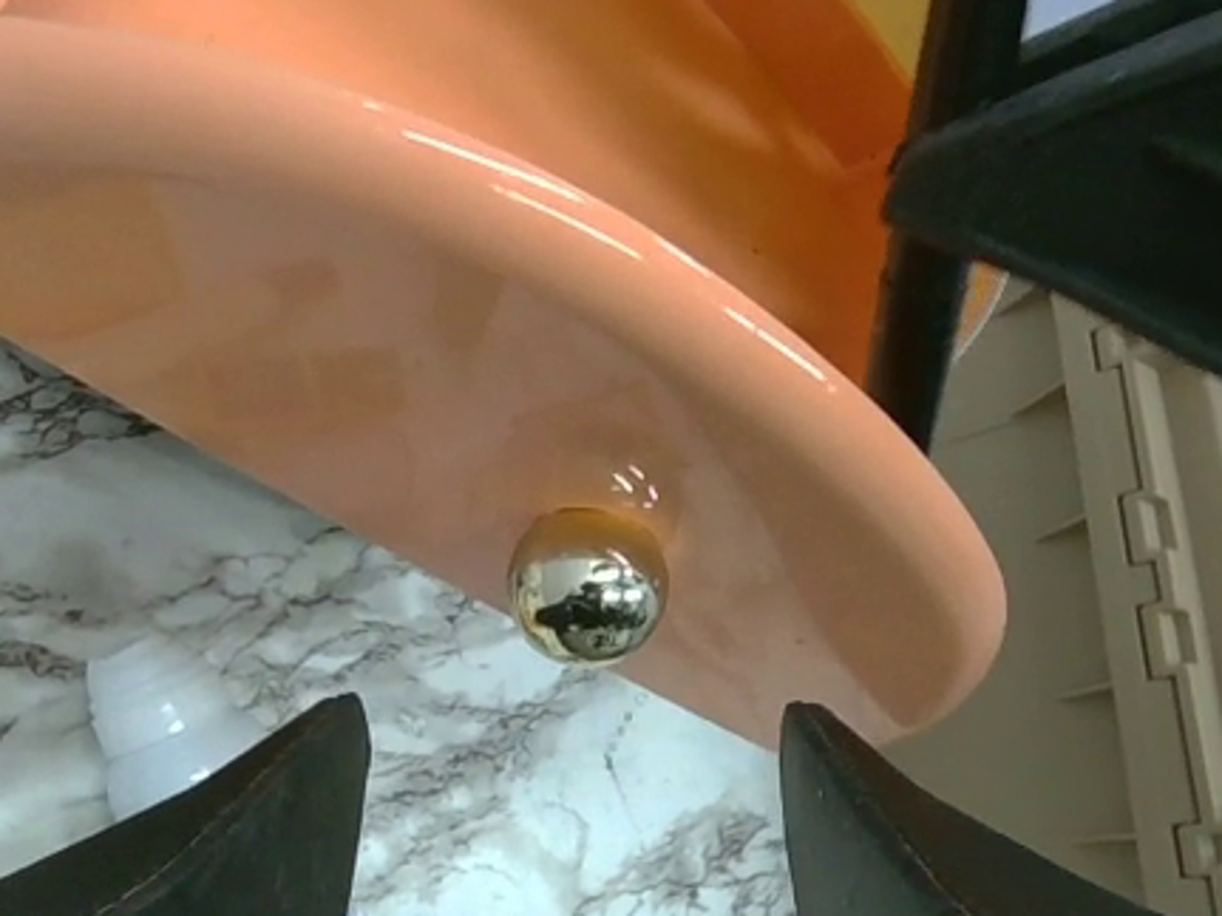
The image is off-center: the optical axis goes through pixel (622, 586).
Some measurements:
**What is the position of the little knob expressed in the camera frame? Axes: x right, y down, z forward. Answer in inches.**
(-0.2, 0.0, 6.0)

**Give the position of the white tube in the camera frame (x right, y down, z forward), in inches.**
(-4.5, 1.3, 11.1)

